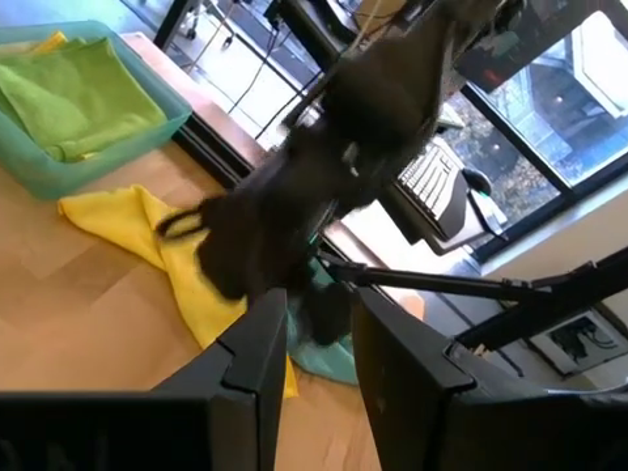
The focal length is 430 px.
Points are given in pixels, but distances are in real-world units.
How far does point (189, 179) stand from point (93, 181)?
0.479ft

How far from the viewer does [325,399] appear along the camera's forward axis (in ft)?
1.731

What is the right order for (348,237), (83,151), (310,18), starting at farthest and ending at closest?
(310,18), (348,237), (83,151)

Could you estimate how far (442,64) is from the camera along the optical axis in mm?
309

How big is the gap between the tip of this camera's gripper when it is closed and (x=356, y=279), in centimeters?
55.8

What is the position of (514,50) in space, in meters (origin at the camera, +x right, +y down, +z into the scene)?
(0.506, -0.470, 1.116)

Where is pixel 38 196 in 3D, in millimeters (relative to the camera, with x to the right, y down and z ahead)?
(-292, -41, 424)

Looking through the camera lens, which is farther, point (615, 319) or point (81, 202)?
point (615, 319)

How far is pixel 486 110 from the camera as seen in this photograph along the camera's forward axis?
3191 mm

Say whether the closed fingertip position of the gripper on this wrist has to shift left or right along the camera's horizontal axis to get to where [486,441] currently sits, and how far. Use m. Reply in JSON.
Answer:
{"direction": "right", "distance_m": 0.019}

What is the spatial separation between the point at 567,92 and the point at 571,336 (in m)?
1.755

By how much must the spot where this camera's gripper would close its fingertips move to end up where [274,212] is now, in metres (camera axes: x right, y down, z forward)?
(-0.027, -0.035, 0.155)

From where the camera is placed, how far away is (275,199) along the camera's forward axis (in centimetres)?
26.2

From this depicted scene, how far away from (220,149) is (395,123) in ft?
1.483

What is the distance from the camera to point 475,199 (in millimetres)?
1213

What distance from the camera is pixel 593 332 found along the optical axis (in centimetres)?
319.9

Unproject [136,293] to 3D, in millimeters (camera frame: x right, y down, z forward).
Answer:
(-191, 62, 439)

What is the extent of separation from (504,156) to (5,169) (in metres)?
3.371

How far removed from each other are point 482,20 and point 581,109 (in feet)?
10.596

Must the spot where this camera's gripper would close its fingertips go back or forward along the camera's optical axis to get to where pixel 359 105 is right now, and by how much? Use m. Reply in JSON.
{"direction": "forward", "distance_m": 0.168}

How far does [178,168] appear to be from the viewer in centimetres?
60.4

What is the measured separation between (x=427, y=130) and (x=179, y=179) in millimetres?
400

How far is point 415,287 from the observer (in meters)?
0.630

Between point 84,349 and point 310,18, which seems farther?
point 310,18

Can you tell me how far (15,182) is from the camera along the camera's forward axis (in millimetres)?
417

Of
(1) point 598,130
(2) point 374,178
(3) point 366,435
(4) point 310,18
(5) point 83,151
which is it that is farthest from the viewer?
(1) point 598,130

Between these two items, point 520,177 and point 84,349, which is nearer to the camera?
point 84,349
